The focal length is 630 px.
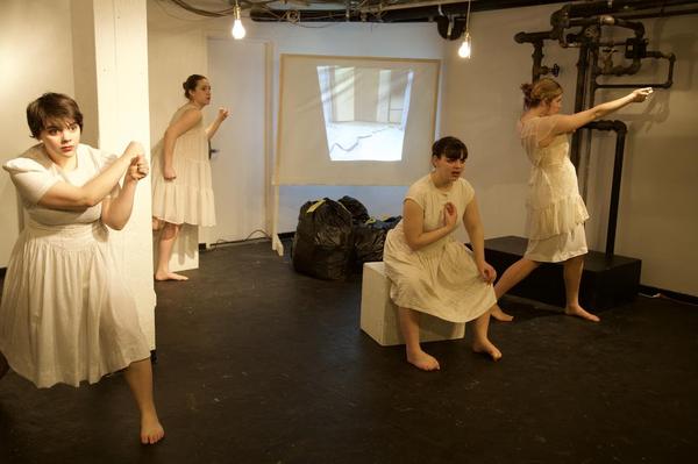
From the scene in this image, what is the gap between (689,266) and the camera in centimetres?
443

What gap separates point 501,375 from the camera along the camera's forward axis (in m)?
3.13

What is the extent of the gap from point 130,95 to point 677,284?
12.7 feet

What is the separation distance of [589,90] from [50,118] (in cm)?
390

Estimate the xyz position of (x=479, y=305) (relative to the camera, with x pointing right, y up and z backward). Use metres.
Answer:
(0.68, -0.38, -3.28)

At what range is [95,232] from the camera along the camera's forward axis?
2.21 meters

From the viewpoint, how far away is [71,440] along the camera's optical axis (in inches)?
93.7

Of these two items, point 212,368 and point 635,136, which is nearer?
point 212,368

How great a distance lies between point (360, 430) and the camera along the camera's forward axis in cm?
254

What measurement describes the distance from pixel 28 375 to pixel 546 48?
4414 millimetres

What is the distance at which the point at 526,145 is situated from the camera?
376 centimetres

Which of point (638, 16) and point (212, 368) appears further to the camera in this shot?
point (638, 16)

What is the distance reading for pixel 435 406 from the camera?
9.09 ft

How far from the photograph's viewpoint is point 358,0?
5.12 metres

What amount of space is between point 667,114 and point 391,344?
104 inches

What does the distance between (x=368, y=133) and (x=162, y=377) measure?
342 centimetres

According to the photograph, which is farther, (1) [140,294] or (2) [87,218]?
(1) [140,294]

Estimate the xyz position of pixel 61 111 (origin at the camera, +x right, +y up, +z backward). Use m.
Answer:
(-0.93, 0.39, -2.03)

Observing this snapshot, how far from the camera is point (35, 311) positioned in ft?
7.02

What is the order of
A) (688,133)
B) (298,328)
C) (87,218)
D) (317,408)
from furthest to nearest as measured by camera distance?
(688,133), (298,328), (317,408), (87,218)

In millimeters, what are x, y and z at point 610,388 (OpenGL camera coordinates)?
(1256, -755, -3029)

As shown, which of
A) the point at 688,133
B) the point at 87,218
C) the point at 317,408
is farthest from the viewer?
the point at 688,133

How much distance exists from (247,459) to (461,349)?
153 cm
